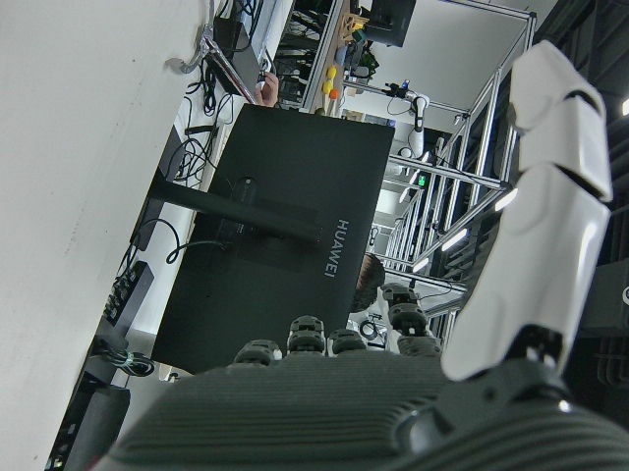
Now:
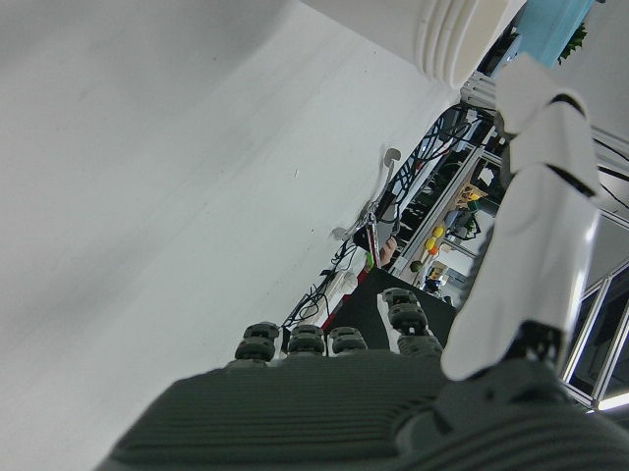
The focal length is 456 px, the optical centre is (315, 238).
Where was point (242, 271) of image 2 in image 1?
[56, 108]
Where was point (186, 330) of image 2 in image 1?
[16, 175]
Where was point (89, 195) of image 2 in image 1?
out of view
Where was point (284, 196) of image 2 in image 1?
[65, 15]
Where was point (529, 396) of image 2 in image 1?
on the gripper
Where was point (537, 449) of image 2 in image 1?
on the gripper
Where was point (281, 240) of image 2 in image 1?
[93, 72]
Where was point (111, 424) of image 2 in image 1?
out of view
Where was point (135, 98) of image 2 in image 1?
out of view
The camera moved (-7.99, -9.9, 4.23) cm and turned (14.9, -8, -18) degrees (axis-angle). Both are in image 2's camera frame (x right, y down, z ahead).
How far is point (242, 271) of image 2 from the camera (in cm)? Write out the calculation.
Same point in image 1: (56, 108)
Lens distortion: small
Without the rotation = (56, 108) rotated by (-14.9, 8, 18) degrees = (174, 177)
Parallax in y = 177 - 271 = -94 px
Pixels from centre = 177 - 238 = -61 px
Depth = (focal length * move down - pixels from centre * move ahead) / parallax = (456 * (-9.9) - (-61) * 4.23) / (-94) = (-4514.4 - (-258.03)) / (-94) = -4256.37 / (-94) = 45.3 cm
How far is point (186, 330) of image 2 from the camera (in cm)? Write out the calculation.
Same point in image 1: (16, 175)
Lens distortion: small
Without the rotation = (16, 175) rotated by (-14.9, 8, 18) degrees = (118, 221)
Parallax in y = 221 - 330 = -109 px
Pixels from centre = 221 - 238 = -17 px
Depth = (focal length * move down - pixels from centre * move ahead) / parallax = (456 * (-9.9) - (-17) * 4.23) / (-109) = (-4514.4 - (-71.91)) / (-109) = -4442.49 / (-109) = 40.8 cm
